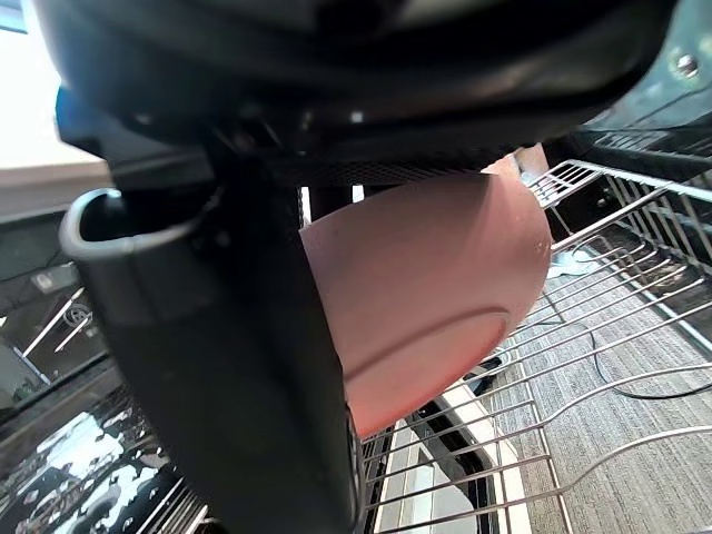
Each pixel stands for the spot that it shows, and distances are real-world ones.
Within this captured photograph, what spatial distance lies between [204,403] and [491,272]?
81mm

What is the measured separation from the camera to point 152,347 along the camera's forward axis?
50 millimetres

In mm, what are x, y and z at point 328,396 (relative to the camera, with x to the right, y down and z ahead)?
(-7, 26, 69)

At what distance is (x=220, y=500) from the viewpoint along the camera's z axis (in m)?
0.064

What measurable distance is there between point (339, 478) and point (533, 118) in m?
0.080

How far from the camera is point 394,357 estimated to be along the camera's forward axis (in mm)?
94

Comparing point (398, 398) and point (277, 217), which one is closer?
point (277, 217)

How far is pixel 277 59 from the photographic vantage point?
1.71 inches

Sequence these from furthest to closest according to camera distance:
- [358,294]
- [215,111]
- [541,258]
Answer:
[541,258], [358,294], [215,111]

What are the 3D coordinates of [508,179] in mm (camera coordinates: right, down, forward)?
(44, -27, 100)

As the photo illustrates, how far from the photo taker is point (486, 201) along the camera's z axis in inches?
3.69

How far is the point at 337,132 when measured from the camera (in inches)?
2.06

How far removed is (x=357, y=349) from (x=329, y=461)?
0.087ft

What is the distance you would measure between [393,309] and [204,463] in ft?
0.174

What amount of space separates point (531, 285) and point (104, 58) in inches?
4.61

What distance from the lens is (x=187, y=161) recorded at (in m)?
0.050

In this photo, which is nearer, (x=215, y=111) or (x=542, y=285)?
(x=215, y=111)

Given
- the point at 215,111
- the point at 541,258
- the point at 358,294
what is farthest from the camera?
the point at 541,258

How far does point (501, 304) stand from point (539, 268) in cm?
1.9

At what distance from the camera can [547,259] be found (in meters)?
0.115

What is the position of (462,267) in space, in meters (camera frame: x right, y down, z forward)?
(0.028, -0.001, 0.095)

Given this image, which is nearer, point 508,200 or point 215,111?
point 215,111

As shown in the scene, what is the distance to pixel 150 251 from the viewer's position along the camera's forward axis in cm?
4.7
